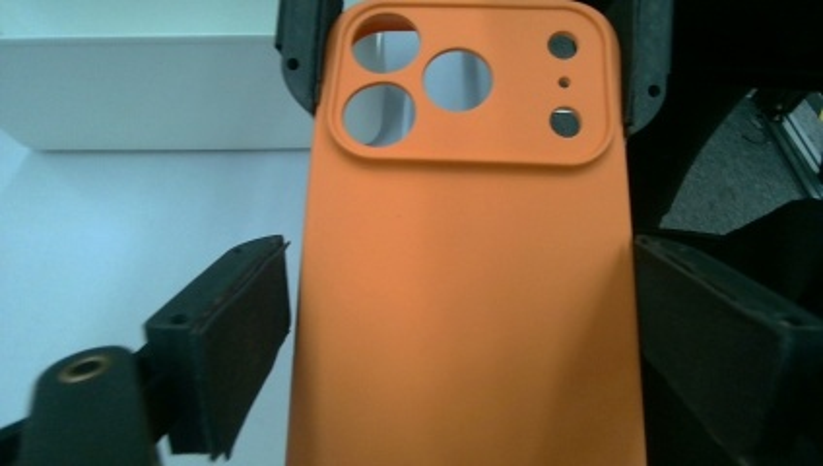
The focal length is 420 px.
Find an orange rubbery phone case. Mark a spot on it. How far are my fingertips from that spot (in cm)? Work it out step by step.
Where the fingertips would meet: pixel (447, 261), depth ≈ 11.4 cm
Orange rubbery phone case: pixel (466, 354), depth ≈ 9.6 cm
Forward = object depth − fingertip depth = 9.6 − 11.4 = -1.8 cm
Right of the fingertips ≈ 0.3 cm
Down from the fingertips ≈ 2.0 cm
Total distance = √(forward² + right² + down²) = √((-1.8)² + 0.3² + 2.0²) = 2.7 cm
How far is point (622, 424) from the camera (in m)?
0.09
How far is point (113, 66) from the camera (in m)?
0.24
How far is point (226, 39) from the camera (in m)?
0.22
